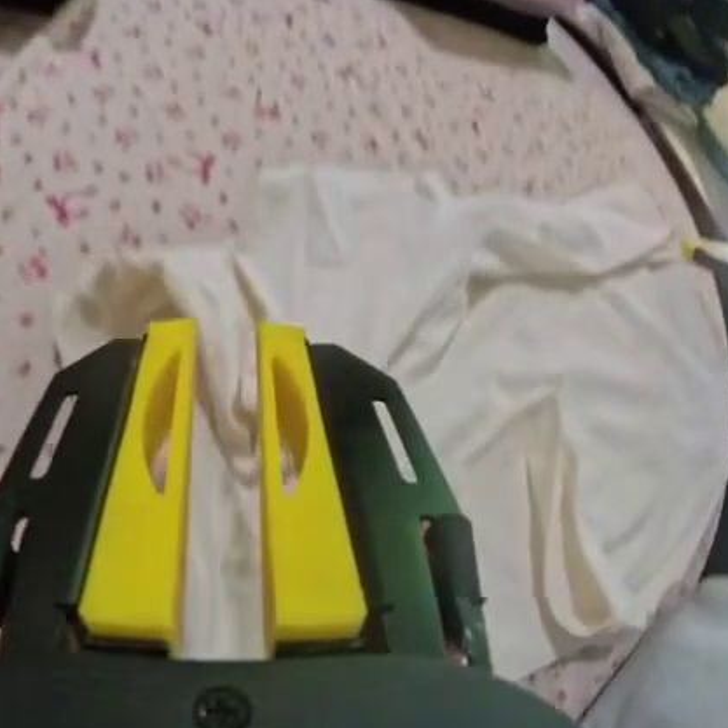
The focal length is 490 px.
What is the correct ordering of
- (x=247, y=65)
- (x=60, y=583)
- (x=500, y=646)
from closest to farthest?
(x=60, y=583) → (x=500, y=646) → (x=247, y=65)

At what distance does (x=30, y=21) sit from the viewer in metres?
0.227

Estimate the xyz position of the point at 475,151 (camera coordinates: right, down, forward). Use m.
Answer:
(0.103, -0.177, 0.398)

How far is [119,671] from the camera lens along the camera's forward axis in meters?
0.046

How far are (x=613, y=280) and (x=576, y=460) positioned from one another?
19.1cm

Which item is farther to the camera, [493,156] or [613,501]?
[493,156]

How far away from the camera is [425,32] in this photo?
1.506 feet

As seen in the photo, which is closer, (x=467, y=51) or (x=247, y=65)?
(x=247, y=65)

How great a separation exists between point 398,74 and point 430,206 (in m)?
0.160

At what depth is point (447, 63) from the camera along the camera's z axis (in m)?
0.449

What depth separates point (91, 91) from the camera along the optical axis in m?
0.234

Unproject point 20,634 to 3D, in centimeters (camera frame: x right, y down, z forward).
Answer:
(-4.3, 3.8, 4.9)

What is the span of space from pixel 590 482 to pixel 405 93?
333mm

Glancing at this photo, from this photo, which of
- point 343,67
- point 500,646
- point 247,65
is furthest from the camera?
point 343,67

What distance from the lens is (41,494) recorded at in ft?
0.217

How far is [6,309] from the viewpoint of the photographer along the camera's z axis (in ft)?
0.573

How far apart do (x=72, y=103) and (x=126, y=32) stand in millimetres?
90

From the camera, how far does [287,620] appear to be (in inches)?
2.46

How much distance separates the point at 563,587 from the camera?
28.5cm

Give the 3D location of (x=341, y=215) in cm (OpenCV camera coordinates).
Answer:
(-1.2, -9.0, 29.1)

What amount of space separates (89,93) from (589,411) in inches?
15.56

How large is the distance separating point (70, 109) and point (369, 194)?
19.3 centimetres

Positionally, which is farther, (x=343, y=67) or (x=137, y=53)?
(x=343, y=67)
